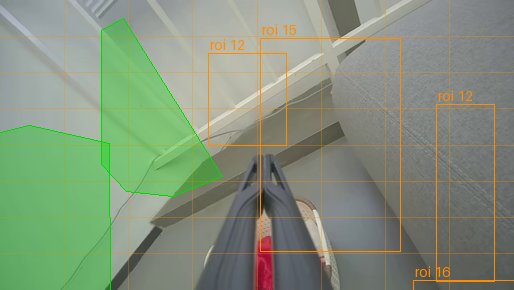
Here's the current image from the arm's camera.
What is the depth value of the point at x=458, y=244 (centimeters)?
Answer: 16.9 cm.
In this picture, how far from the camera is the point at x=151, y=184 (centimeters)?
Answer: 90.6 cm.
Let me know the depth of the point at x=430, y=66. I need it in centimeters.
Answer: 24.0 cm.
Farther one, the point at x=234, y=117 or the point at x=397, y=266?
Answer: The point at x=234, y=117.
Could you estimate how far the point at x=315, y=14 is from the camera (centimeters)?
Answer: 61.4 cm.
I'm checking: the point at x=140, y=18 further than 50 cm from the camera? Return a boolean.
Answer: True
